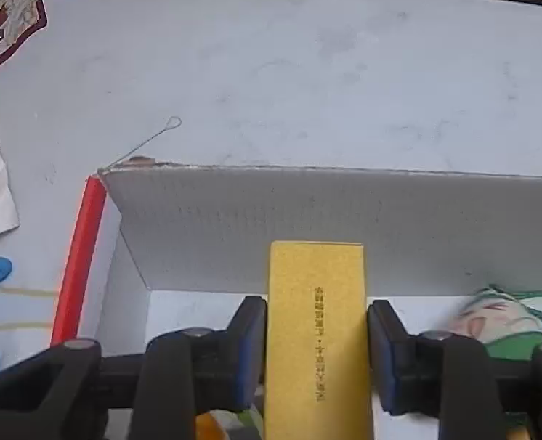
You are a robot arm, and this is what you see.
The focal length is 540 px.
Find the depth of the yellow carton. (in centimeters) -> 14.7cm.
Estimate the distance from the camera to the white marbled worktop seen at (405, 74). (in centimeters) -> 40.2cm.
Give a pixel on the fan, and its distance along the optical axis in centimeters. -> Can't see any fan.
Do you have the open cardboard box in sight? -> Yes.
